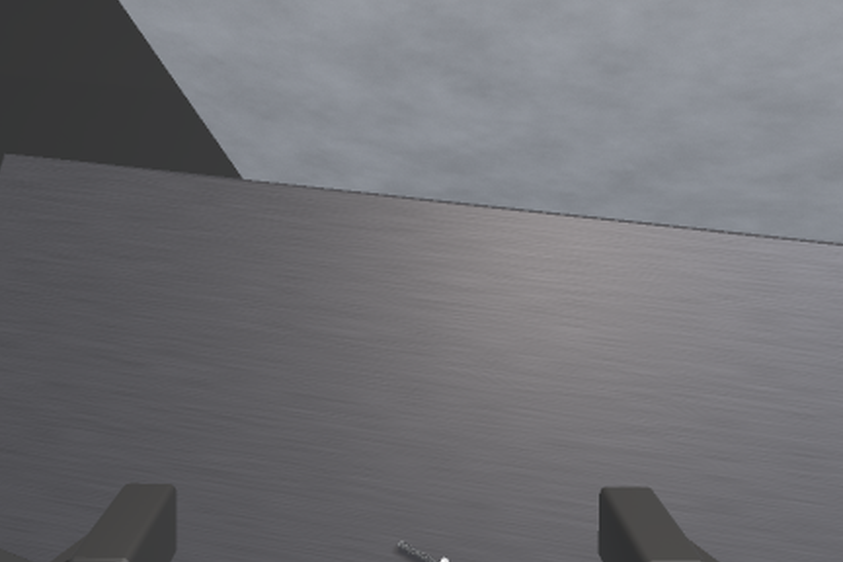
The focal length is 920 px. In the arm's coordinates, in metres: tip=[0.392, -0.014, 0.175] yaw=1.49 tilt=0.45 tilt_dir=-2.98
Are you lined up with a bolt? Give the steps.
Bolt: pixel (424, 557)
Spot straight below the gripper: (460, 539)
Error right in the picture ≈ -0.014 m
Error up in the picture ≈ -0.007 m
Picture right, in the arm's axes = (cos(yaw), sin(yaw)) = (cos(1.49), sin(1.49)) = (0.081, 0.997)
Picture up, in the arm's axes = (-sin(yaw), cos(yaw)) = (-0.997, 0.081)
Move = error right × picture right + error up × picture up = -0.014 × (0.081, 0.997) + (-0.007) × (-0.997, 0.081) = (0.006, -0.015) m
Target = tip + move = (0.392, -0.014) + (0.006, -0.015) = (0.398, -0.029) m
Distance to move = √(0.006² + (-0.015)²) = 0.016 m
Lined up (within 0.02 m)? 0.016 < 0.02, so yes
